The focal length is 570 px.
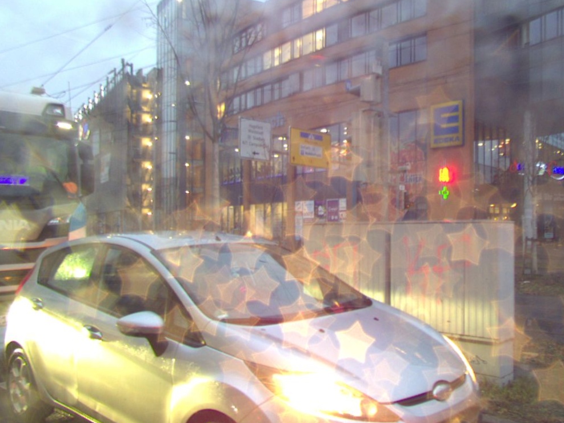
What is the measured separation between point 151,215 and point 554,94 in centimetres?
5503

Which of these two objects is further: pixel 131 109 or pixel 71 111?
pixel 131 109

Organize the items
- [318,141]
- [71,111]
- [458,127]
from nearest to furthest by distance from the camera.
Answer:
[71,111] < [318,141] < [458,127]

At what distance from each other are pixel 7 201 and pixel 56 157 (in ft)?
5.48

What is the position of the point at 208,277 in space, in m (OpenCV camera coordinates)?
(-0.57, 0.50, 4.46)

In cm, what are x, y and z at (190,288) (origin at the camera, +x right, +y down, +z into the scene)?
(-82, 68, 519)

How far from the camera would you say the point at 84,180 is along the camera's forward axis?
24.5 feet

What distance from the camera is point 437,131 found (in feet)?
130

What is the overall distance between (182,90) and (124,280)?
4.02m

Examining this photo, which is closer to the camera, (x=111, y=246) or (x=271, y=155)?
(x=111, y=246)

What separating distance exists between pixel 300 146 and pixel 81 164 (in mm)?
25729

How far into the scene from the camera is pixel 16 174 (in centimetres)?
760

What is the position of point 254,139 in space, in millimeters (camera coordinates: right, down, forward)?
(-1457, -3744, 30526)

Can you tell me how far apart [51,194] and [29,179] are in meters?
1.08

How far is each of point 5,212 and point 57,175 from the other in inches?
61.1

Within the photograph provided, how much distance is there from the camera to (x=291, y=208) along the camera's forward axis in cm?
5133

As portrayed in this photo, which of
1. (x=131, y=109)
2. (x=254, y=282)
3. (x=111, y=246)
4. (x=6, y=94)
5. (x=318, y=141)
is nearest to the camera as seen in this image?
(x=111, y=246)

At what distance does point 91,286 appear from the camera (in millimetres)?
4642

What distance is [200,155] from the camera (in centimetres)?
6757

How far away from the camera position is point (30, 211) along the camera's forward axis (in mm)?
6677

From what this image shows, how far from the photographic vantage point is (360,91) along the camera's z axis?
29.5 feet

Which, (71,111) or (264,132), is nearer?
(71,111)

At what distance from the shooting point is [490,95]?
40.3 metres
